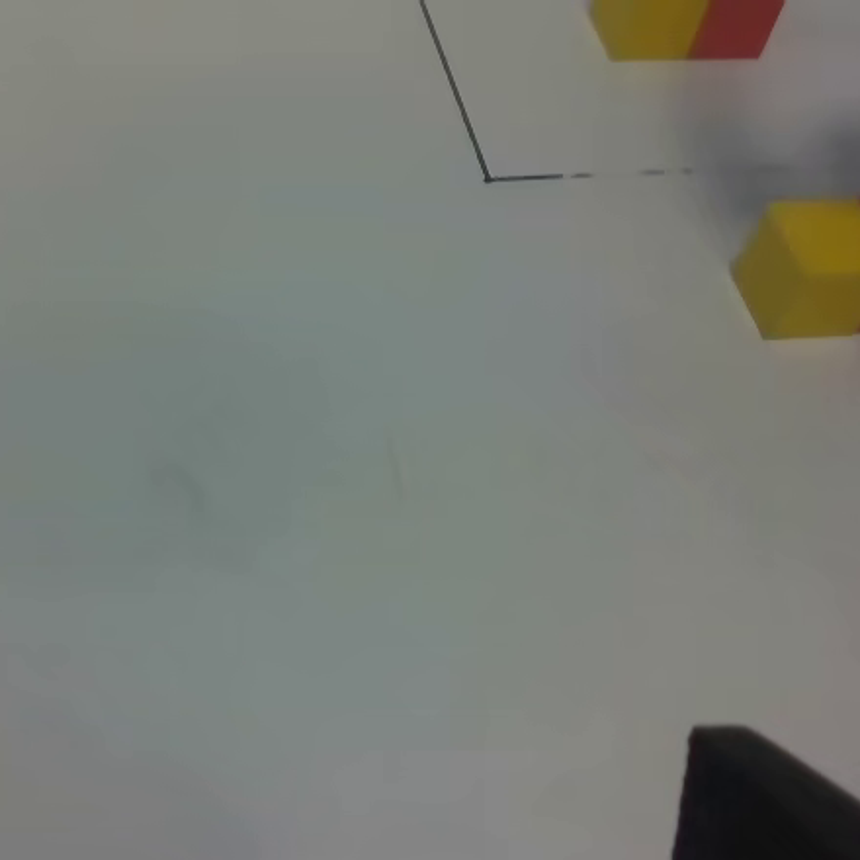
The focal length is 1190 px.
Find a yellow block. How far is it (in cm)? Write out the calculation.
Location: (806, 264)
Endpoints: (805, 199), (810, 336)
Apparent span = sqrt((810 - 805)**2 + (336 - 199)**2) = 137 px
Actual span ~ 5.4 cm
Distance from the camera = focal length * actual span / apparent span = 1190 * 5.4 / 137 = 46.9 cm
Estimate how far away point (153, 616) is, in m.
0.406
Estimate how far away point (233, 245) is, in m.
0.508
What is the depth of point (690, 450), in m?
0.453
